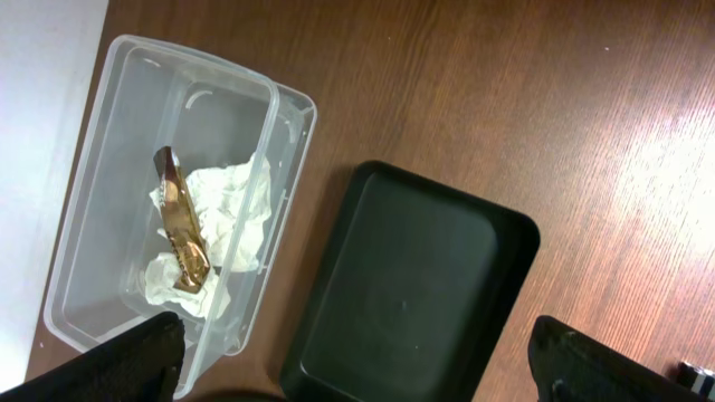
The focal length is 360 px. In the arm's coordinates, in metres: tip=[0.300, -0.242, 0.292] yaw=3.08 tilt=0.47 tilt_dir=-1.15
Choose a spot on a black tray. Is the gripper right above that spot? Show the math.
Black tray: at (430, 251)
Going straight down, the gripper lands at: (421, 229)
Gap right in the image ≈ 0.010 m
Gap up in the image ≈ -0.023 m
Image right, in the arm's axes = (cos(yaw), sin(yaw)) = (cos(3.08), sin(3.08)) = (-0.998, 0.062)
Image up, in the arm's axes = (-sin(yaw), cos(yaw)) = (-0.062, -0.998)
Move = gap right × image right + gap up × image up = 0.010 × (-0.998, 0.062) + (-0.023) × (-0.062, -0.998) = (-0.009, 0.024) m
Goal = tip + move = (0.300, -0.242) + (-0.009, 0.024) = (0.291, -0.218) m
Distance to move = √((-0.009)² + 0.024²) = 0.026 m
Lined up (within 0.02 m)? 0.026 ≥ 0.02, so no
